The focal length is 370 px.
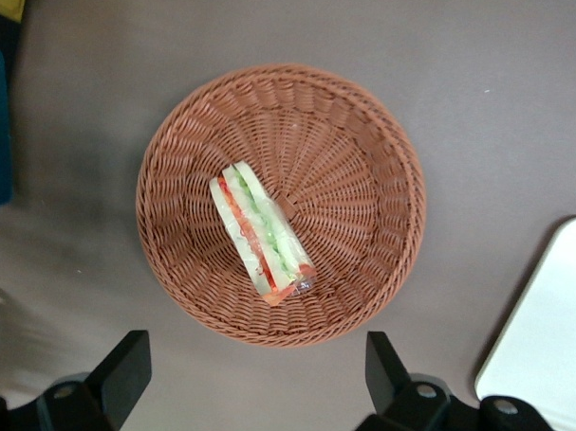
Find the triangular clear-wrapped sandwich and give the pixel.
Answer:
(260,230)

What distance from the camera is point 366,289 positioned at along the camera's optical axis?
40.1 centimetres

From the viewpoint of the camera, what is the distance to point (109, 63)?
1.302 feet

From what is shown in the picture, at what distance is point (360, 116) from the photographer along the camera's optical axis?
0.359m

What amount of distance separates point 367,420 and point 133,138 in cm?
40.3

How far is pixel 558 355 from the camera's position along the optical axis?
1.480ft

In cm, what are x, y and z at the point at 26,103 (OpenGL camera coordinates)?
(-29.1, 12.4, -40.8)

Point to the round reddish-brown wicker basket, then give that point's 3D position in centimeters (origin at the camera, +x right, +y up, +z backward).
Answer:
[362, 157], at (8.0, 6.3, -40.0)

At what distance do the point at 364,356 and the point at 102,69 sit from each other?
0.455 metres

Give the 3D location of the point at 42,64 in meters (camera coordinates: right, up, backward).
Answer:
(-0.267, 0.164, -0.399)

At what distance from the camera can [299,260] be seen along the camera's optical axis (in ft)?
1.078

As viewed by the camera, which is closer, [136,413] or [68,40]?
[68,40]

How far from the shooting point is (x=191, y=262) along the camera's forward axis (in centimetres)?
41.8

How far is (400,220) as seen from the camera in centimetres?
38.0

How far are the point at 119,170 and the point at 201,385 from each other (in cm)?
29.2

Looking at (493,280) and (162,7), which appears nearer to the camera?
(162,7)

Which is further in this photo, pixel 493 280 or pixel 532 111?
pixel 493 280

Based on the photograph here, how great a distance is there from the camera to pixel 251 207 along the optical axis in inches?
14.07

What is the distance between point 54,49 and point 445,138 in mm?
435
